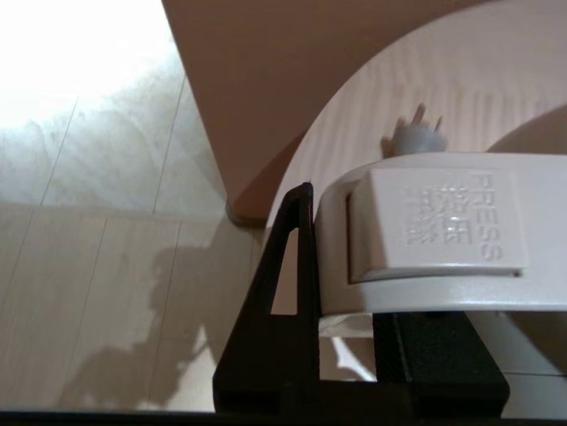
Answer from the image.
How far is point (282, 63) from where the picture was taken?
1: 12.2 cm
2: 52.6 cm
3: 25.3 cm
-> 2
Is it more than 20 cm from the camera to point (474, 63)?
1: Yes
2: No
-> 1
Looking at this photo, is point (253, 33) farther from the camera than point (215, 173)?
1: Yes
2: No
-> 2
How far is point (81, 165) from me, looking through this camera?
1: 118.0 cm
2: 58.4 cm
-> 1
